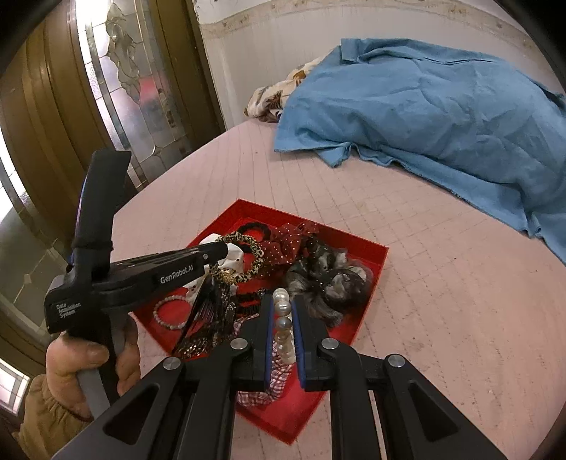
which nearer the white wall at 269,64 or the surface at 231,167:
surface at 231,167
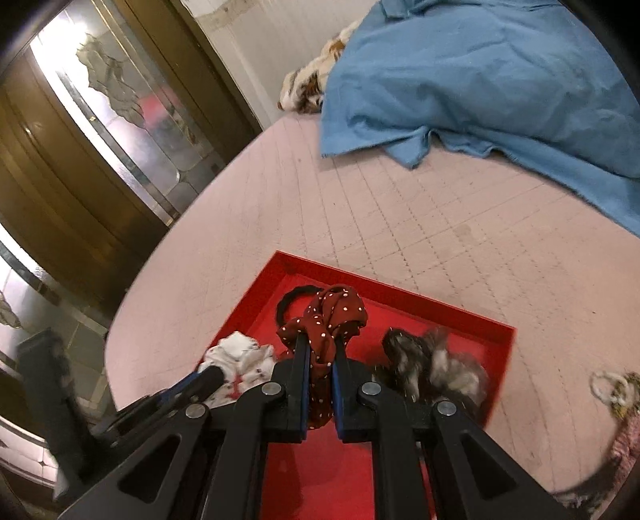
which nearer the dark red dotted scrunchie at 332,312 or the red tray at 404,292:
dark red dotted scrunchie
